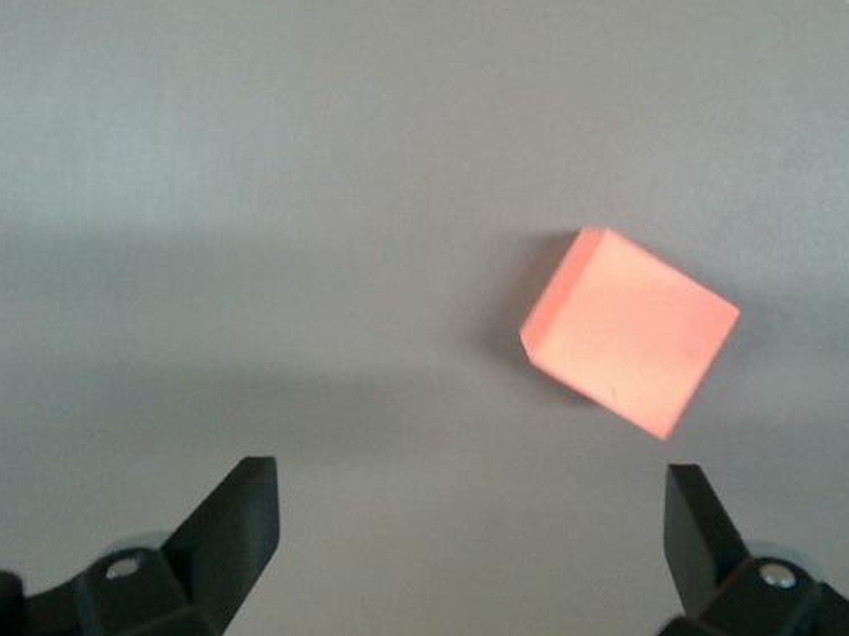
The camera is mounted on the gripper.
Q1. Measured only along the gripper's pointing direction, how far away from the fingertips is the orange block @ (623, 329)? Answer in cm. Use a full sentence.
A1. Along where the gripper points, the separation between its tips and the orange block @ (623, 329) is 9 centimeters.

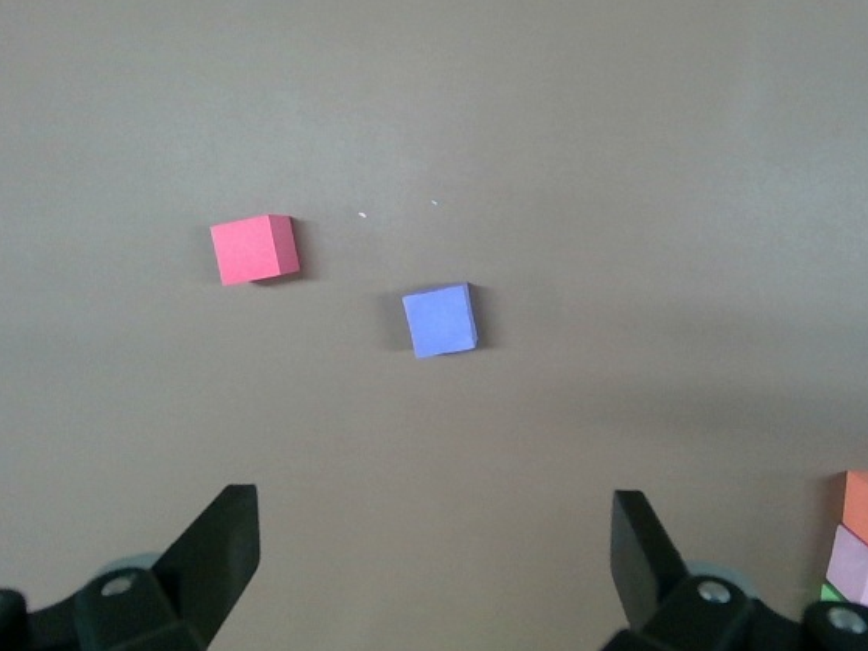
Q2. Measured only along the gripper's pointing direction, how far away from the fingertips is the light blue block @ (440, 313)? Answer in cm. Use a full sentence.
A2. Along where the gripper points, the separation between its tips and the light blue block @ (440, 313) is 42 centimeters.

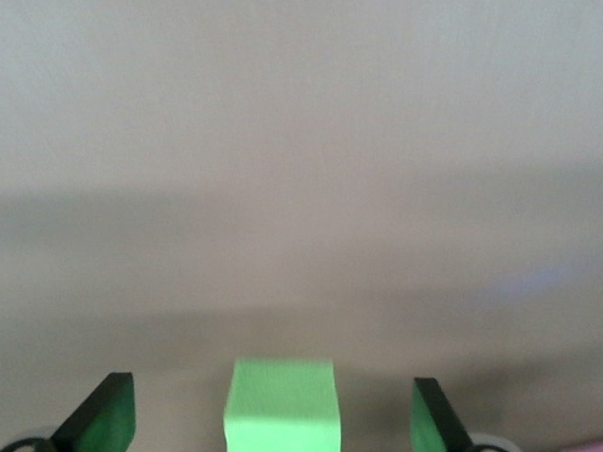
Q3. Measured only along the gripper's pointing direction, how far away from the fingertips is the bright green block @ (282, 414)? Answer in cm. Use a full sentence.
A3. Along where the gripper points, the separation between its tips and the bright green block @ (282, 414) is 6 centimeters.

